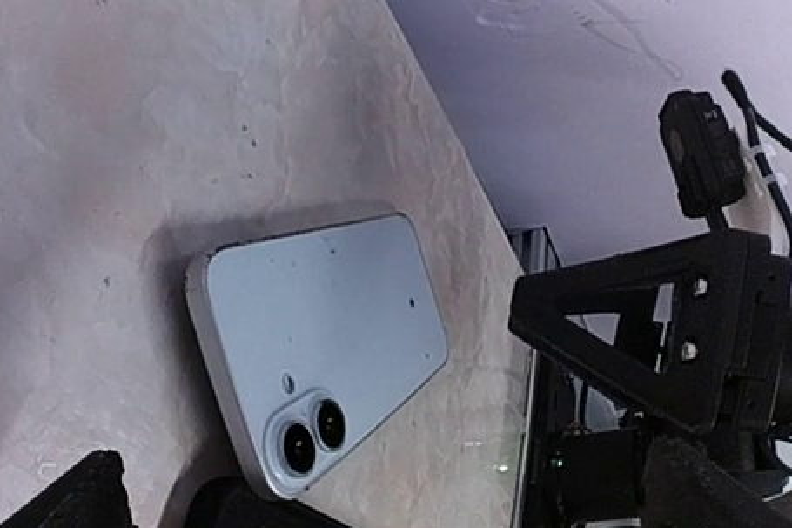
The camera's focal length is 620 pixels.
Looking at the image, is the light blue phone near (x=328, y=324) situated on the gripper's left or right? left
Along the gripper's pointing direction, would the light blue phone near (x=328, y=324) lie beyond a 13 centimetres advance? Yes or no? no
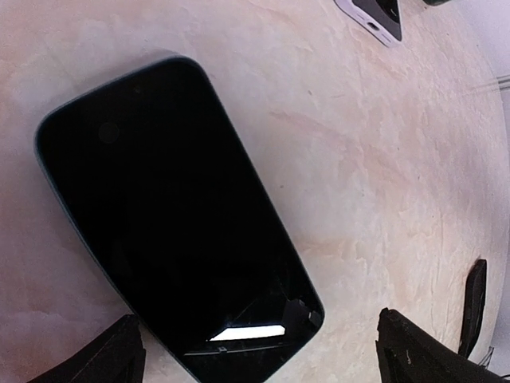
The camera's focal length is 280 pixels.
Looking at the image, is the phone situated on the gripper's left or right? left
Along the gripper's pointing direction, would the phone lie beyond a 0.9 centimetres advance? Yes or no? yes
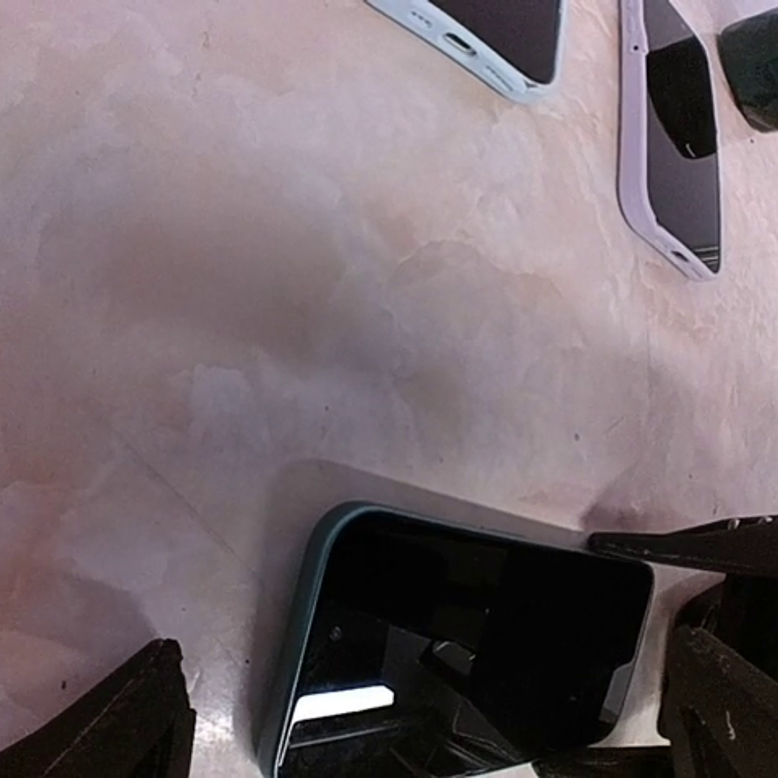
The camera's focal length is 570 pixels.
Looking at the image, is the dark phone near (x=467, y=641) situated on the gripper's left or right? right
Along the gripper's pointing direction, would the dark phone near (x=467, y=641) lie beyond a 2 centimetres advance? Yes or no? yes
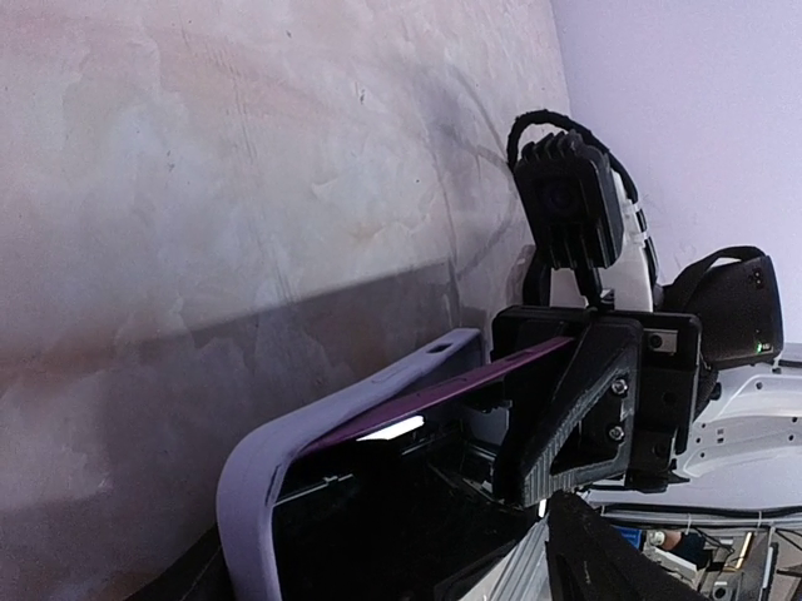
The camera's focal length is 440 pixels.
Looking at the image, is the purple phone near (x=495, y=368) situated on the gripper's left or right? right
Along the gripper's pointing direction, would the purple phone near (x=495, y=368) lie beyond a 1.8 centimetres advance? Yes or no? yes
